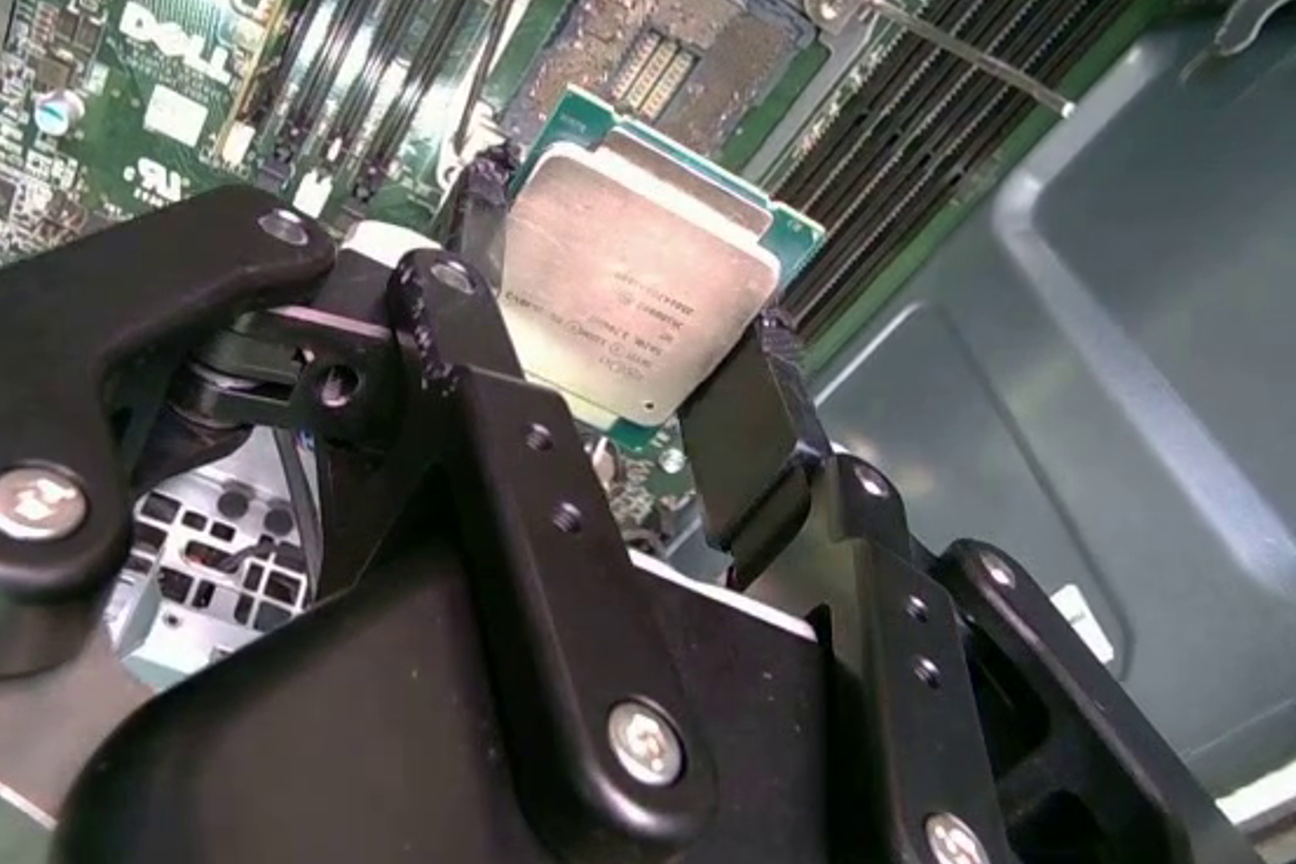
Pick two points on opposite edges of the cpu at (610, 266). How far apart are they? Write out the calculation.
Actual span ≈ 4.2 cm
Endpoints: (510, 210), (736, 338)
Span in pixels = √((736 − 510)² + (338 − 210)²) = 260 px
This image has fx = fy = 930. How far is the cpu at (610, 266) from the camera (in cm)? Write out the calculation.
Distance = focal length × actual span / span in pixels = 930 × 4.2 / 260 = 15.0 cm
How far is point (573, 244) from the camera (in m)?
0.141
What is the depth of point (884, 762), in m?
0.074
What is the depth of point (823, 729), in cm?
8.3
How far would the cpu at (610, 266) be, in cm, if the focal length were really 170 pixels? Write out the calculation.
Distance = focal length × actual span / span in pixels = 170 × 4.2 / 260 = 2.7 cm
